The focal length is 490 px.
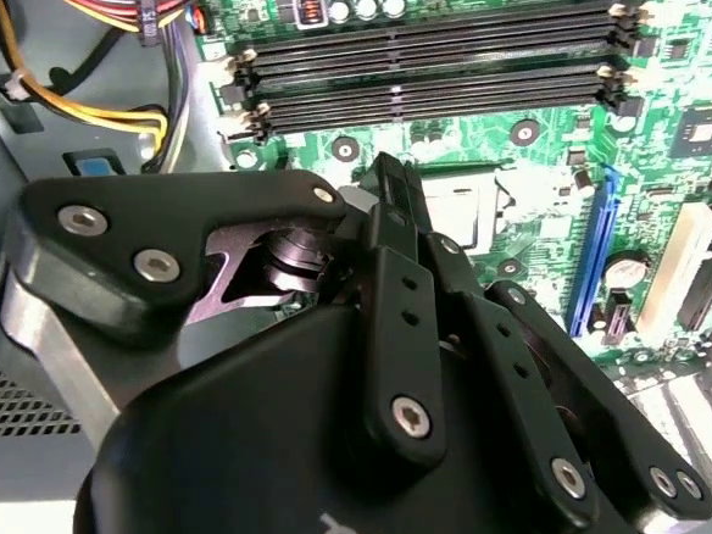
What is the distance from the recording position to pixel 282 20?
0.17m

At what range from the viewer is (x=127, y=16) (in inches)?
5.60

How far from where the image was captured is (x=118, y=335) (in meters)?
0.07

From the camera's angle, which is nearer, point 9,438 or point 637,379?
point 9,438

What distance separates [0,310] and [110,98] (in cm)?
15.8

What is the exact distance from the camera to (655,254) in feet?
0.79

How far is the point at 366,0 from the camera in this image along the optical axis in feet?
0.52

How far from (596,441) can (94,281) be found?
0.326 ft

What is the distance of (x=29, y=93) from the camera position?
0.14 meters

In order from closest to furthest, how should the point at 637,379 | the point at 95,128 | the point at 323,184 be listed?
the point at 323,184 → the point at 95,128 → the point at 637,379

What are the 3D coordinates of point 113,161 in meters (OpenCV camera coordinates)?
(-0.114, -0.050, 0.226)

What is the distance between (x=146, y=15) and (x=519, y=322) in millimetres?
135

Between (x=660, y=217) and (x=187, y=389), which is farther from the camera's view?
(x=660, y=217)

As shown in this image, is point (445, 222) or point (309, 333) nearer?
point (309, 333)

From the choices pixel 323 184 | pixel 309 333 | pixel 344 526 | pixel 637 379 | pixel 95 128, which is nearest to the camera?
pixel 344 526

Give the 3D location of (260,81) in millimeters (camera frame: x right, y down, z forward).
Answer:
(-36, -70, 183)

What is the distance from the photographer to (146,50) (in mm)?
194

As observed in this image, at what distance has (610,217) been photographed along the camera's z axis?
214mm

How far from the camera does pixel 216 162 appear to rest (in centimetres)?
22.5

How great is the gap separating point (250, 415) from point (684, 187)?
0.23m

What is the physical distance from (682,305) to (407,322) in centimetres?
23.4

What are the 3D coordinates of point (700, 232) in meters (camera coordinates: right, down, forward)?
(0.154, -0.016, 0.215)

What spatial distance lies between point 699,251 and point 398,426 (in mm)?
219
